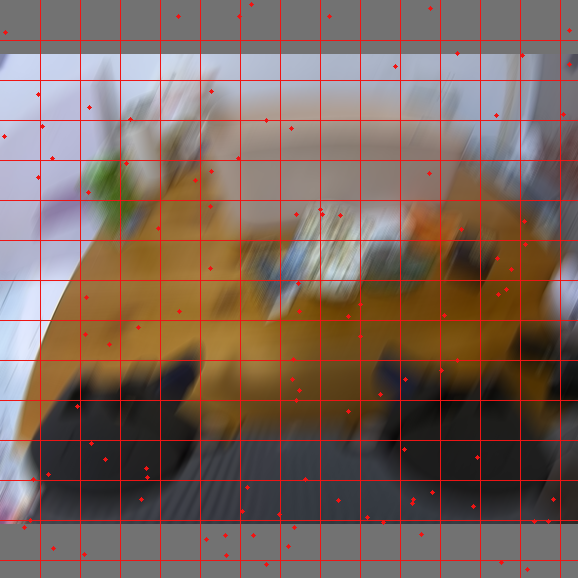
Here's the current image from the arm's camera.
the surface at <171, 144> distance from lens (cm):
41.3
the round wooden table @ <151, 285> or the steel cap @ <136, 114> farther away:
steel cap
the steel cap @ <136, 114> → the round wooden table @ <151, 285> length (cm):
29.4
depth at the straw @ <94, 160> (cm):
23.6
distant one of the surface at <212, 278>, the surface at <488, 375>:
surface at <212, 278>
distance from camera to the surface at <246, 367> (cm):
19.2
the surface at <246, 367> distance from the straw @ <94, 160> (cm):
30.1
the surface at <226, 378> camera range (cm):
18.6
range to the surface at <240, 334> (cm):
21.2
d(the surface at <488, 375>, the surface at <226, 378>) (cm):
16.7
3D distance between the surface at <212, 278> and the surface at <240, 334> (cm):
7.2
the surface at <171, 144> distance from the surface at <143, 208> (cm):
14.6
